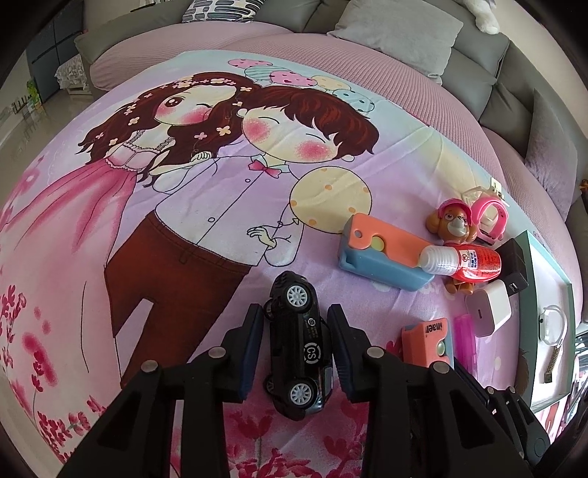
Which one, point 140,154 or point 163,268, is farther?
point 140,154

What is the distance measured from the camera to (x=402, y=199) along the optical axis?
0.176m

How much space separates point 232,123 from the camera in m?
0.177

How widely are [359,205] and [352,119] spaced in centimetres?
12.1

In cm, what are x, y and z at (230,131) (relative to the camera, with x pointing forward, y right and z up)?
(17.3, -5.5, 10.7)

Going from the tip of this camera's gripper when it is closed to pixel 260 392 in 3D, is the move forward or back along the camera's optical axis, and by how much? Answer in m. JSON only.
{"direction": "back", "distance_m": 0.028}

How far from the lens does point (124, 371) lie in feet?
0.294

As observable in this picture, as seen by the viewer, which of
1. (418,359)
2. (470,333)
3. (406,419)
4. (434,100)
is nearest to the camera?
(406,419)

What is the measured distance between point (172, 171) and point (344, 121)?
17.5 cm

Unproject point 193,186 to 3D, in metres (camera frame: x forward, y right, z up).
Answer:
(0.146, -0.072, 0.048)

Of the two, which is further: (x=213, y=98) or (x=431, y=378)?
(x=213, y=98)

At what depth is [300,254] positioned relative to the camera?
14.0 cm

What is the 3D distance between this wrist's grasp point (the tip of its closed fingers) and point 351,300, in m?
0.037

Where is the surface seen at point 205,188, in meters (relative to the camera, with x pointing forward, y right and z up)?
(0.148, -0.062, 0.046)

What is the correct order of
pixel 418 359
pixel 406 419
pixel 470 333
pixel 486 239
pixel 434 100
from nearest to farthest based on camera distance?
1. pixel 406 419
2. pixel 418 359
3. pixel 470 333
4. pixel 486 239
5. pixel 434 100

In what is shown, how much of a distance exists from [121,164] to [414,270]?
0.243m

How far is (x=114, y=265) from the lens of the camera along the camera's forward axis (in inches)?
4.37

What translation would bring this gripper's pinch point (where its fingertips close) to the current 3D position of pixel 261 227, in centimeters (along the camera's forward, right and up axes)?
(1.2, -2.0, 5.1)

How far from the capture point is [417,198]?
0.180m

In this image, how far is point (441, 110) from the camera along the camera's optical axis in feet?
1.084

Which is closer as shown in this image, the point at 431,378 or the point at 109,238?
the point at 431,378

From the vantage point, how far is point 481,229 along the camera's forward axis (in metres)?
0.176

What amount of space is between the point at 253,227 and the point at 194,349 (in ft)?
0.269

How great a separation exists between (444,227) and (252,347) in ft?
0.549

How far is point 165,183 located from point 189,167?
0.023m

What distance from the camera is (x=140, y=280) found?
11.2cm

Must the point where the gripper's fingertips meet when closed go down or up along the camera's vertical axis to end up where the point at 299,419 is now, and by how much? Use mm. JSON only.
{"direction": "down", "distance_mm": 44}
